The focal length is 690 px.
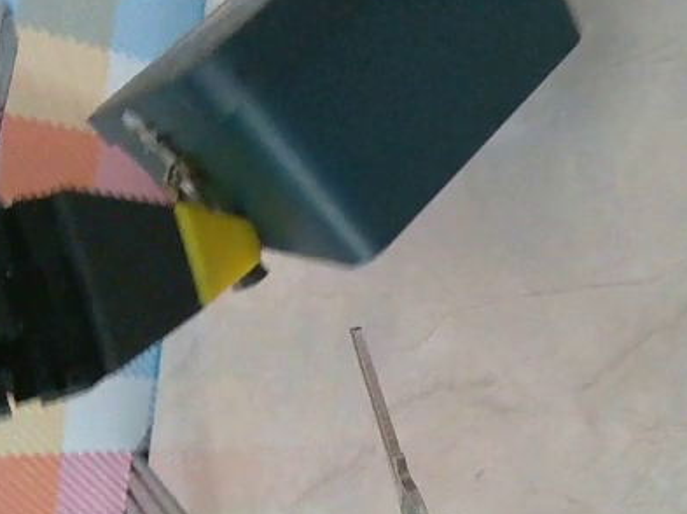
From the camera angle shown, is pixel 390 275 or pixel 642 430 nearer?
pixel 642 430

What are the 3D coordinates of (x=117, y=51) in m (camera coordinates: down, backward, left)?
(-0.215, -0.774, 0.235)

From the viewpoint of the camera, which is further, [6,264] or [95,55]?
[95,55]

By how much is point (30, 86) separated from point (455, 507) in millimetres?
624

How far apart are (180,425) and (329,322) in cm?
30.2

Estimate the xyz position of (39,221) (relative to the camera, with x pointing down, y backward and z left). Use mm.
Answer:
(-10, -222, 92)

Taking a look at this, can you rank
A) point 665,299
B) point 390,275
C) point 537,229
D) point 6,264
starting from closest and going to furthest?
point 6,264 < point 665,299 < point 537,229 < point 390,275

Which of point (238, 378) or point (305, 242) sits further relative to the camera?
point (238, 378)

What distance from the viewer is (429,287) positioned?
1.175ft

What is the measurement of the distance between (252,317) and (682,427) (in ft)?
1.251

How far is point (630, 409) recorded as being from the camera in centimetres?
24.1

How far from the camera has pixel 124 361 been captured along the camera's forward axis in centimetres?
22.5

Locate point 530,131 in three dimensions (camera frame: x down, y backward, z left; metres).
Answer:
(-0.056, -0.307, -0.084)

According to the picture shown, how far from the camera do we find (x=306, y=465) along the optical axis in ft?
1.476

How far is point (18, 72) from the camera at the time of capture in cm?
73.1

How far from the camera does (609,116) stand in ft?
0.886

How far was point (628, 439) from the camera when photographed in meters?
0.240

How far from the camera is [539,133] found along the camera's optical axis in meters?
0.302

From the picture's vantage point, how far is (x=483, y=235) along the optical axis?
0.327 meters

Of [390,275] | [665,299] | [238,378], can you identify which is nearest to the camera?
[665,299]

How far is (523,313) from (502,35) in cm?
12.3

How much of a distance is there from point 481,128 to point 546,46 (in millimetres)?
39

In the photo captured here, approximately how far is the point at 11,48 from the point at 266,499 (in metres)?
0.357
